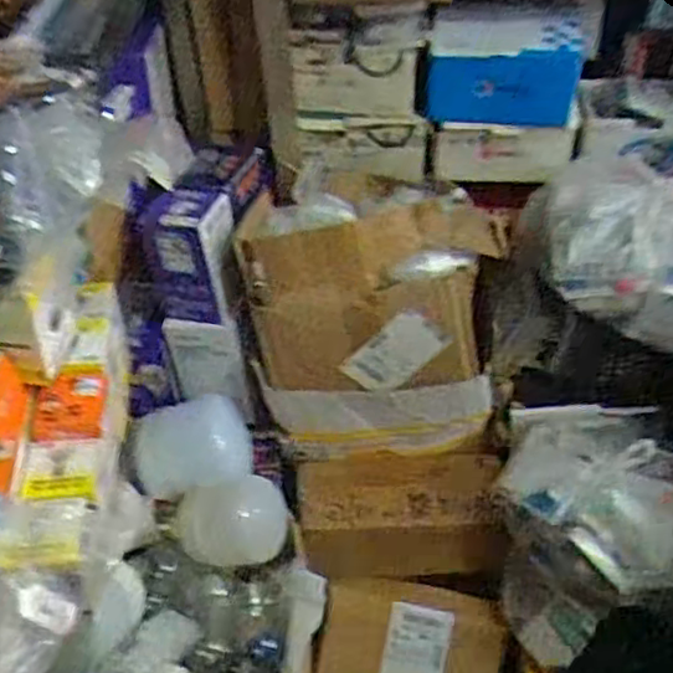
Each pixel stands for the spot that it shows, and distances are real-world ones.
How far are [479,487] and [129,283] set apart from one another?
1.697 feet

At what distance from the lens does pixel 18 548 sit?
643 millimetres

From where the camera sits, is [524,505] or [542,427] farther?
[542,427]

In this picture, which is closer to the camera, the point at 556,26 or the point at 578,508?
the point at 578,508

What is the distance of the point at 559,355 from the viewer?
1086 millimetres

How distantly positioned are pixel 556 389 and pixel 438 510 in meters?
0.245

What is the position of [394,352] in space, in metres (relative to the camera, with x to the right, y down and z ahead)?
(0.074, 0.020, 1.049)

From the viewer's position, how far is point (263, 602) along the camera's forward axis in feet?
3.127

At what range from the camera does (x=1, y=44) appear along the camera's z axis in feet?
2.502

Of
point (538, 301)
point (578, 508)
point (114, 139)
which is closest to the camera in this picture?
point (114, 139)

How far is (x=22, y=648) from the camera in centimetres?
61.7

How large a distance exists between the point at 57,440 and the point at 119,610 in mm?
271

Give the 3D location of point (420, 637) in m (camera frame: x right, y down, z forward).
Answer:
(0.108, 0.388, 1.066)

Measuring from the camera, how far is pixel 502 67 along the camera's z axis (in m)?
1.079

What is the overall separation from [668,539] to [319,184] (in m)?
0.622

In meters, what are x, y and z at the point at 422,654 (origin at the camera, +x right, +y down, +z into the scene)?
(0.111, 0.410, 1.066)

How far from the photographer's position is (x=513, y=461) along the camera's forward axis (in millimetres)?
1009

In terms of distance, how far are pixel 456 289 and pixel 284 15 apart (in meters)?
0.421

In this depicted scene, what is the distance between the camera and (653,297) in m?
0.932

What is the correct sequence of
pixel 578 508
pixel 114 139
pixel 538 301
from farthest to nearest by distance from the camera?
pixel 538 301, pixel 578 508, pixel 114 139

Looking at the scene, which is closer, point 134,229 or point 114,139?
point 114,139

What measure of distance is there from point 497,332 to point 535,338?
0.066m

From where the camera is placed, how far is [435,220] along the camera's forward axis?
1029 millimetres
